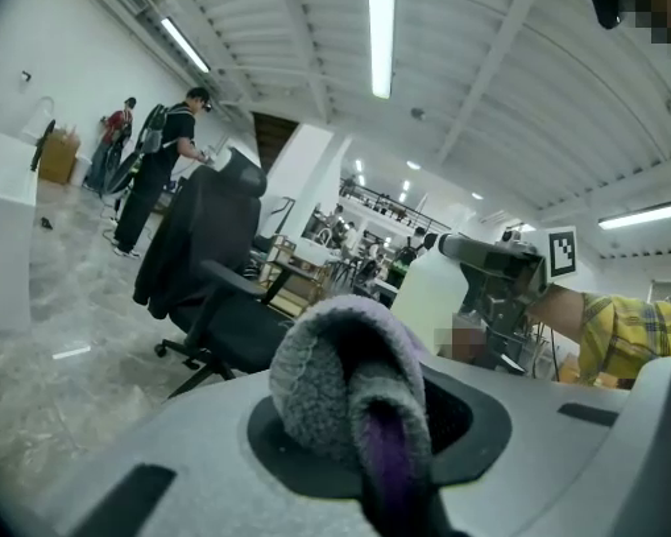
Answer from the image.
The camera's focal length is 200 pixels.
Prompt: Distance of the surface at (405, 215) from the lens? (Unit: metres)
Response: Around 4.668 meters

Prompt: In terms of depth, which comes first from the camera: the surface at (546, 235) or the surface at (529, 129)?
Response: The surface at (546, 235)

Prompt: how far away is the surface at (497, 90) from the camera in this shot
(Unit: metres)
Response: Around 1.056 meters

Prompt: Verify: the surface at (230, 283) has smaller depth from the camera than the surface at (331, 147). Write 1 for yes and 0 for no.
Response: 1

Prompt: Distance of the surface at (425, 265) from the lens? (Unit: metres)
Response: Around 0.207 meters

Prompt: Checking: how far is the surface at (230, 283) from the surface at (546, 235)? (Unit: metres)
Response: Around 0.711 meters

